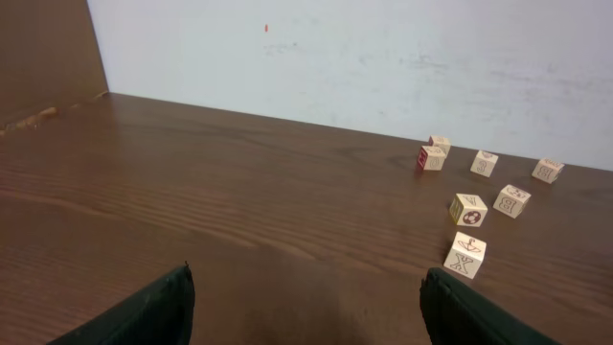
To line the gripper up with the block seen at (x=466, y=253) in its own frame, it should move 157 mm to the right and 134 mm down.
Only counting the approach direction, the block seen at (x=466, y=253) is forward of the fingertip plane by 170 mm.
